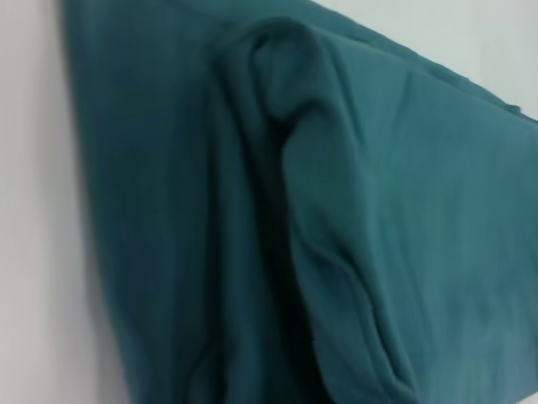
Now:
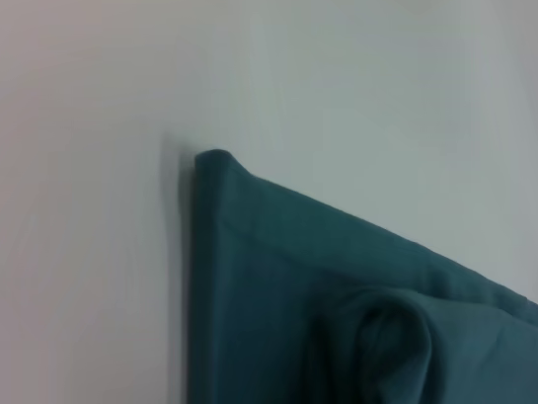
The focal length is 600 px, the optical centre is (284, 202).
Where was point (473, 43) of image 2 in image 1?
out of view
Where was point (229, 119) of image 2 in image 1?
out of view
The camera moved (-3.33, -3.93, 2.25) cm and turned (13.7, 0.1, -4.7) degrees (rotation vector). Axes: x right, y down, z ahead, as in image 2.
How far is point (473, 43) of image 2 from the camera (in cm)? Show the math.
Match in image 1: out of view, so can't triangulate
Estimated depth: about 52.6 cm
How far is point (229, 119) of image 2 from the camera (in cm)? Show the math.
Match in image 1: out of view, so can't triangulate
Estimated depth: about 20.7 cm
